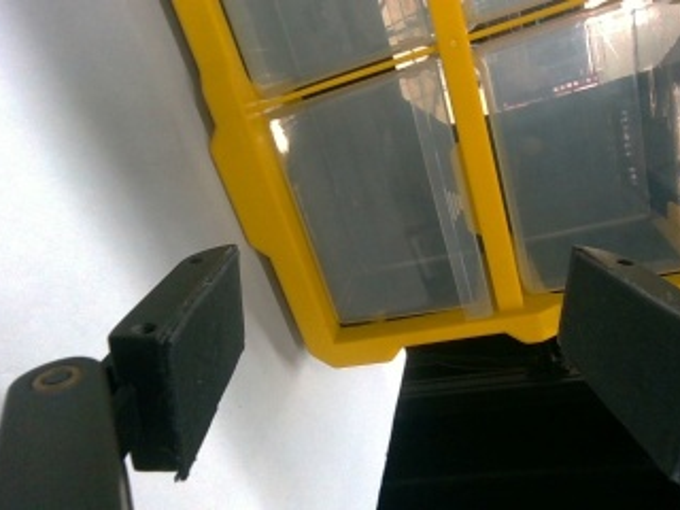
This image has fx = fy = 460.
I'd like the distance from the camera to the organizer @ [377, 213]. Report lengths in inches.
about 8.3 in

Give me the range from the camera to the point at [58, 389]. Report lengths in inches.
about 2.4 in

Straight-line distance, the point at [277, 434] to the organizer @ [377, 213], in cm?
about 11.4 cm

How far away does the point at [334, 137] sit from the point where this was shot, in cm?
about 20.3 cm

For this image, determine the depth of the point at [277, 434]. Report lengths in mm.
about 219 mm

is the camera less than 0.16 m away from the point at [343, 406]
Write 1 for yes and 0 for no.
0

